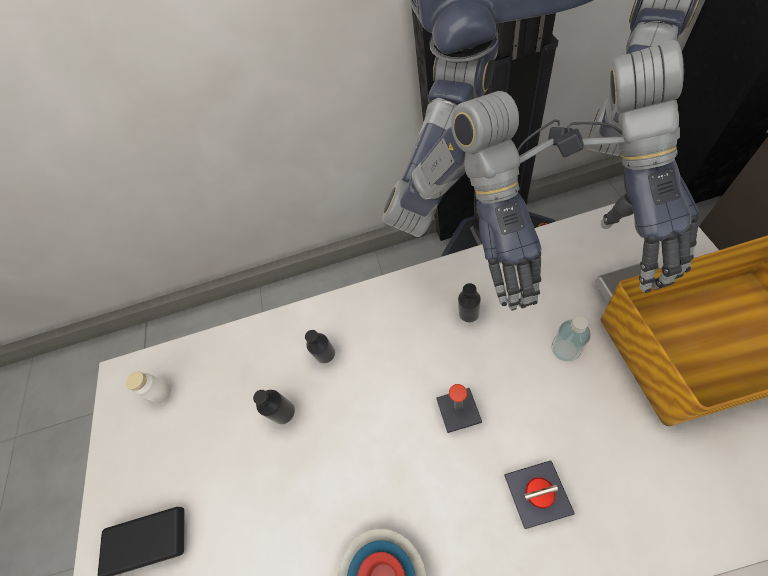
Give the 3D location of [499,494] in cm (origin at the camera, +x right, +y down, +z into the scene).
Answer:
(22.2, 39.7, 80.1)

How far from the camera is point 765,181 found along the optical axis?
1210 mm

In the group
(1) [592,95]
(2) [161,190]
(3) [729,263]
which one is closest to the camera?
(3) [729,263]

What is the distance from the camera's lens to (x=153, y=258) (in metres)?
1.806

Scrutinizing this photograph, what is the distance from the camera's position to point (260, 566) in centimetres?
80.8

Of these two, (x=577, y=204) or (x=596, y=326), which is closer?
(x=596, y=326)

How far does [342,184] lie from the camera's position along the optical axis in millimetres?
1723

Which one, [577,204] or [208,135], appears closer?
[208,135]

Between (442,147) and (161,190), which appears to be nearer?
(442,147)

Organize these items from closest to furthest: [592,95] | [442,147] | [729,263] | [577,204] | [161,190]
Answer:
1. [442,147]
2. [729,263]
3. [161,190]
4. [592,95]
5. [577,204]

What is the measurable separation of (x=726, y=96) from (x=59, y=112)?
7.154 feet

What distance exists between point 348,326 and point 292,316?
0.156m

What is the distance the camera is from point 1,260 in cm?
161.3

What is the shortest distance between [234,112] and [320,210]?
0.557m

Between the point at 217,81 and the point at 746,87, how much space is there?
171.8 centimetres

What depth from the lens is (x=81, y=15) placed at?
1047mm

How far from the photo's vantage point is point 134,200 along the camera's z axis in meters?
1.538

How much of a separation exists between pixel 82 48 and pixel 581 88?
1.656 m

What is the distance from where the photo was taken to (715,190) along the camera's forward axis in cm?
185.3

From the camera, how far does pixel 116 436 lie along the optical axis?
99.3 cm

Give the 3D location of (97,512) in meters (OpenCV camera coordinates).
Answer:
(-0.627, 0.491, 0.911)

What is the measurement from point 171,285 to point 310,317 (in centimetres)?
123.1

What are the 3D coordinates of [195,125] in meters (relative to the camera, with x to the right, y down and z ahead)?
(-0.614, -0.530, 1.358)
